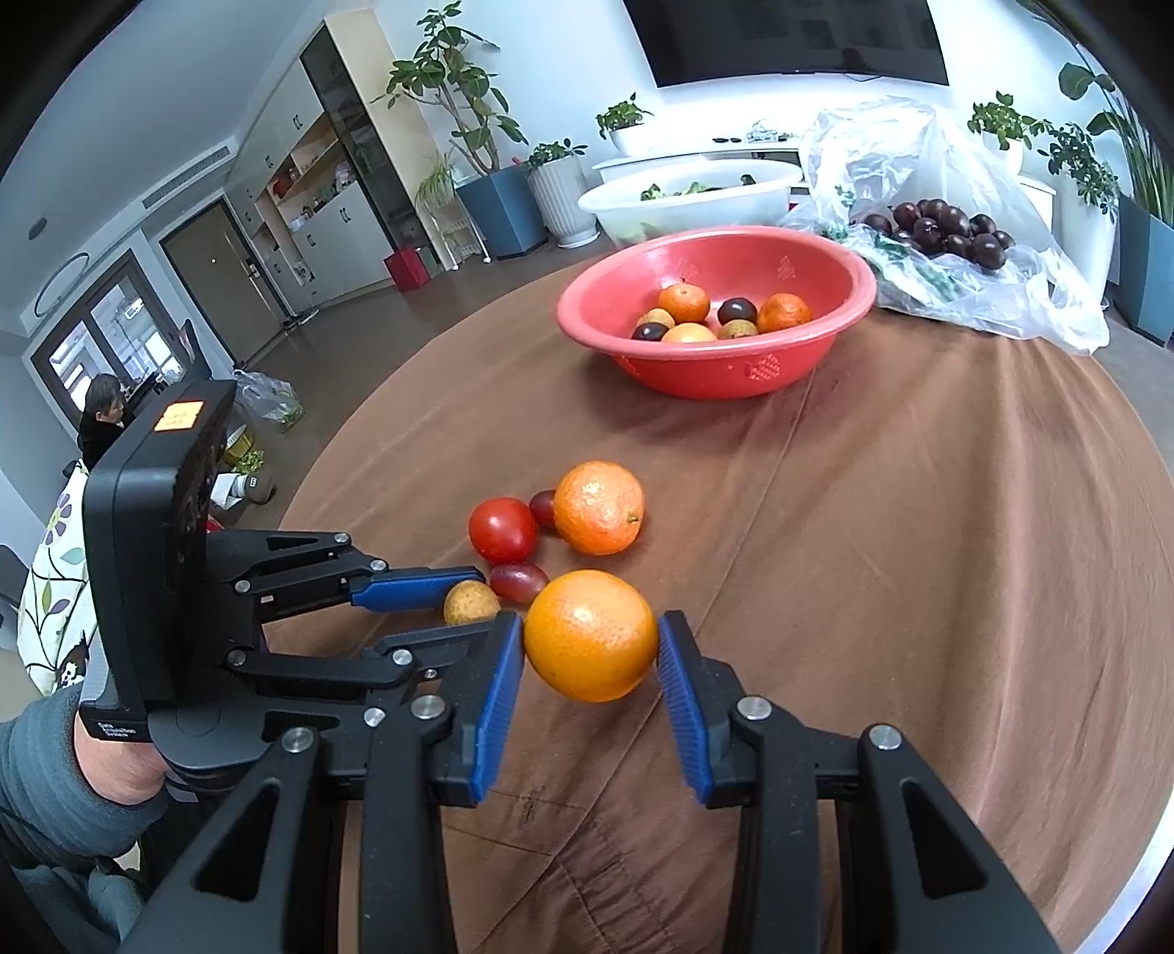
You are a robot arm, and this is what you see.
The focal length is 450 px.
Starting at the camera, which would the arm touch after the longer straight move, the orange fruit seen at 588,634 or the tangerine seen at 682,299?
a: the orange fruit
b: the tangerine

b: the tangerine

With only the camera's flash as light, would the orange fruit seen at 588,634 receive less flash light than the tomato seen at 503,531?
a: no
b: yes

a: no

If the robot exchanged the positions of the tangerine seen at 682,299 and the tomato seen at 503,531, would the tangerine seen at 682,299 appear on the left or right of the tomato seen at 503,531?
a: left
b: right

a: left

